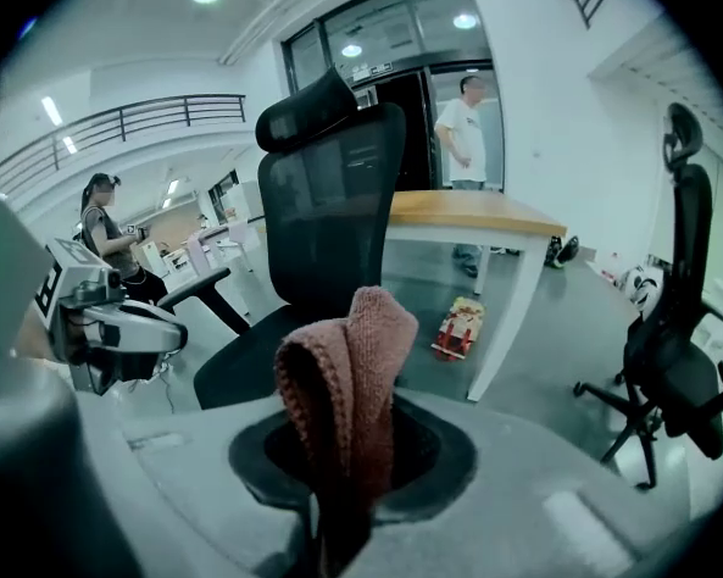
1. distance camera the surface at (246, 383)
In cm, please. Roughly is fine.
Its depth is about 40 centimetres.
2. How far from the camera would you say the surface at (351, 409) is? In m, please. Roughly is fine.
About 0.07 metres.
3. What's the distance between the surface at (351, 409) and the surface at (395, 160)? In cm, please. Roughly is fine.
Approximately 40 centimetres.
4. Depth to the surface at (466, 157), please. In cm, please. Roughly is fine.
Its depth is about 123 centimetres.
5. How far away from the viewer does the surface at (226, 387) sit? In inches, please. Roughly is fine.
It's 15 inches away.
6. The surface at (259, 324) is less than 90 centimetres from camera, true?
yes
